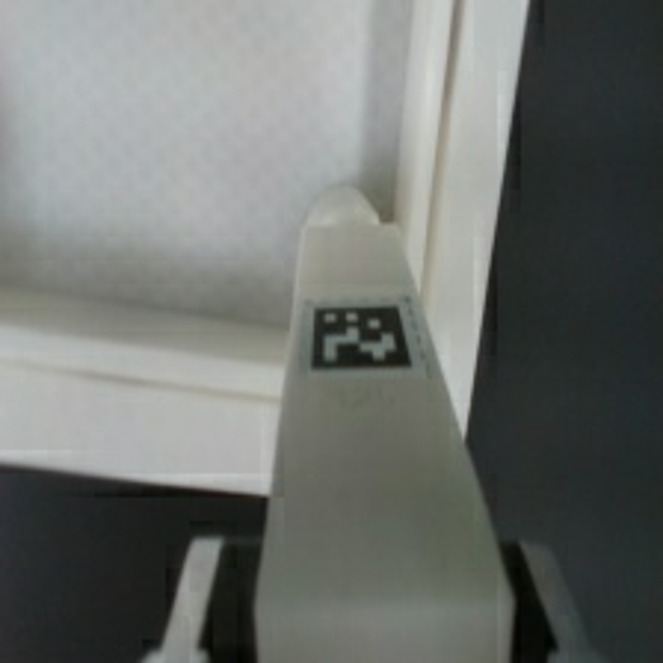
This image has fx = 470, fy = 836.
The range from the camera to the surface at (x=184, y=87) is seventeen centimetres.
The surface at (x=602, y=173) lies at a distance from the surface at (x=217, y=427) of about seventeen centimetres.
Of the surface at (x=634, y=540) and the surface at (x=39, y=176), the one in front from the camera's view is the surface at (x=39, y=176).
